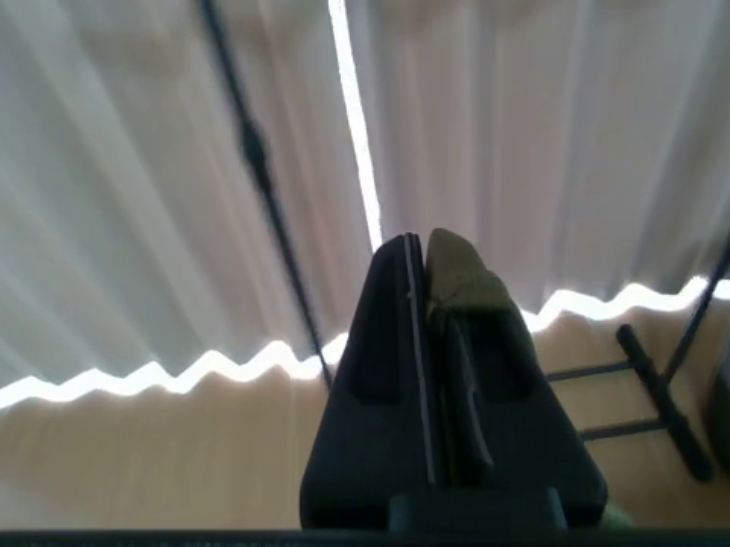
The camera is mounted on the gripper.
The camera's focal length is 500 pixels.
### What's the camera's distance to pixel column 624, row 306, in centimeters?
~130.6 centimeters.

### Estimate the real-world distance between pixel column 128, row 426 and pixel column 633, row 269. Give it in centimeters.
~134.3 centimeters.

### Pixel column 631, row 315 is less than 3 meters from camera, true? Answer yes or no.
Yes.

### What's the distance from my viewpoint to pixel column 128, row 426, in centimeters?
~131.6 centimeters.

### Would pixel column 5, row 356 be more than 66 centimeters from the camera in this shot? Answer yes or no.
Yes.

